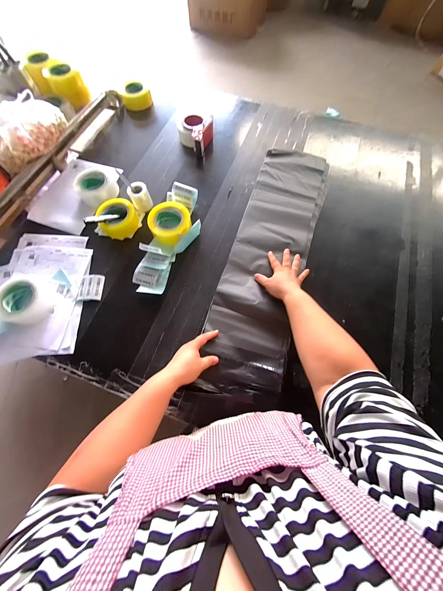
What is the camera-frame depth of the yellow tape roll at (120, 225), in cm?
63.6
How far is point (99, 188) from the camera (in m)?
0.66
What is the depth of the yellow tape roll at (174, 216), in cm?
62.5
